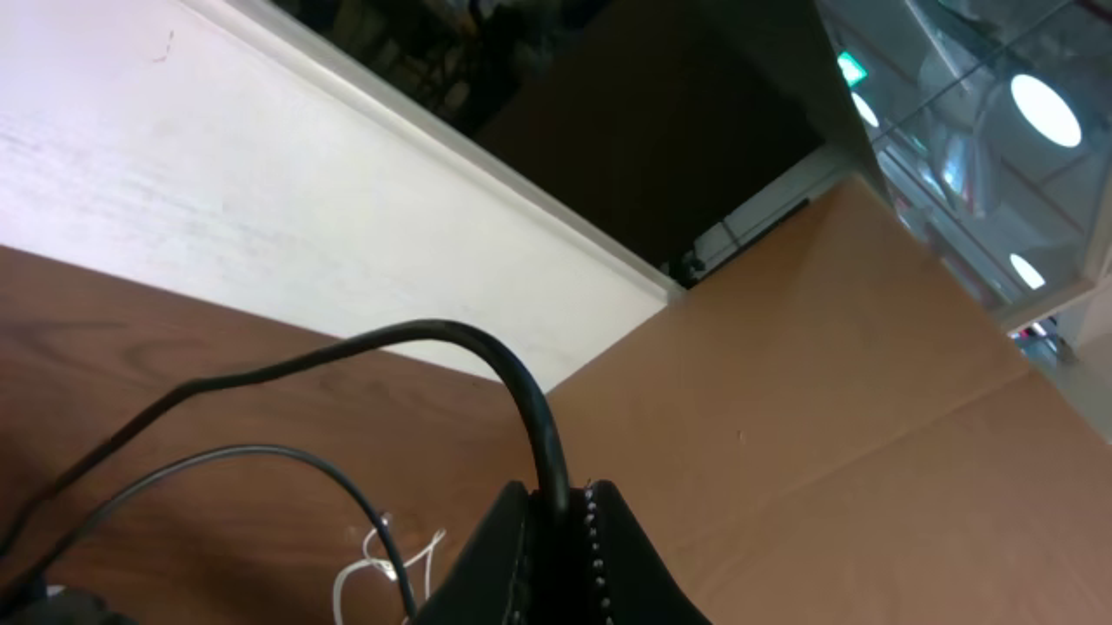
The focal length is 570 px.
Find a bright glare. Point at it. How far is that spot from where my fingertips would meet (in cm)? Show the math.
Where the fingertips would meet: pixel (554, 512), depth ≈ 9.5 cm
Bright glare: pixel (1039, 103), depth ≈ 249.4 cm
Ahead = object depth − fingertip depth = 249.4 − 9.5 = 239.9 cm
Right of the fingertips ≈ 214.3 cm
Down from the fingertips ≈ -97.0 cm
Total distance = √(ahead² + right² + down²) = √(239.9² + 214.3² + (-97.0)²) = 336.0 cm
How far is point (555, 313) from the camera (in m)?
1.035
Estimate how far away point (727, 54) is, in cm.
105.9
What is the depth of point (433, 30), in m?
2.576
